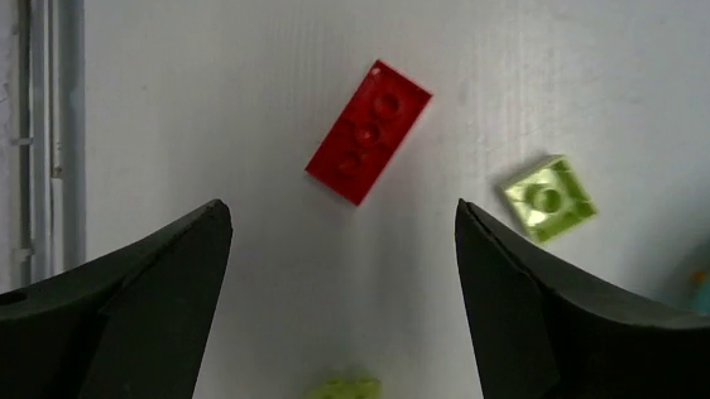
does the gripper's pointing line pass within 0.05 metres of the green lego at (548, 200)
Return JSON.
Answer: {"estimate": false}
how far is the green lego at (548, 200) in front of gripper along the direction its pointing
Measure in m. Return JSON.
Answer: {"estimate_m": 0.047}
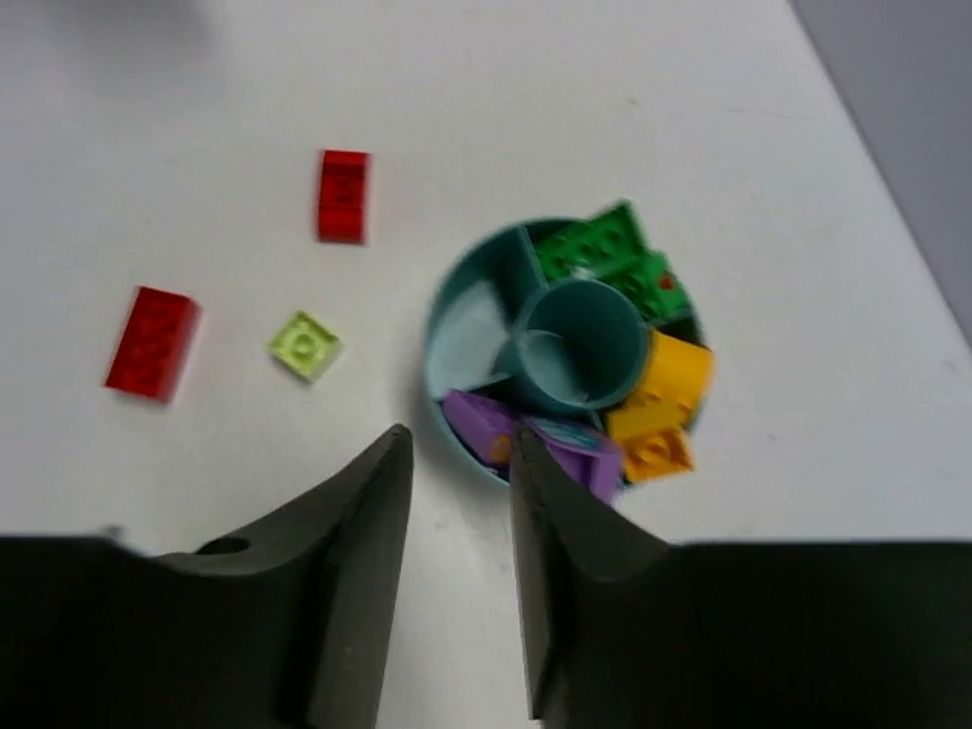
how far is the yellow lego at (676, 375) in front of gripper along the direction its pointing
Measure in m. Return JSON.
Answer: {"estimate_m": 0.102}
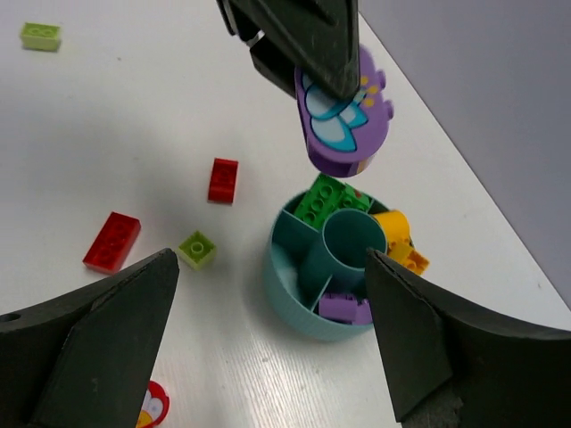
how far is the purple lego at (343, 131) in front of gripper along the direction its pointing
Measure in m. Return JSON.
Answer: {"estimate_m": 0.056}
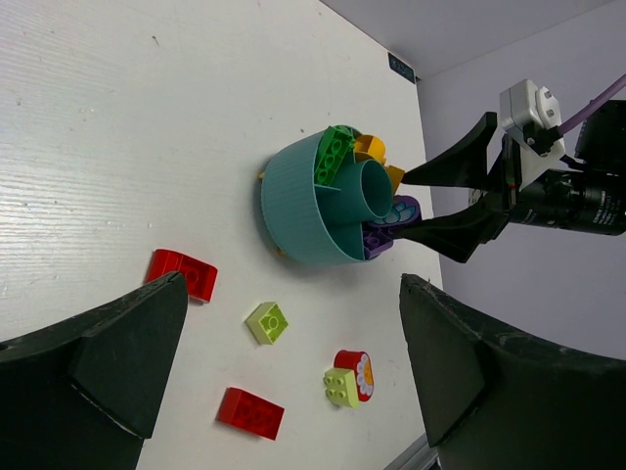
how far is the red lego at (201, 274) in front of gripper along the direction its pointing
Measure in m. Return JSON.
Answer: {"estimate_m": 0.111}
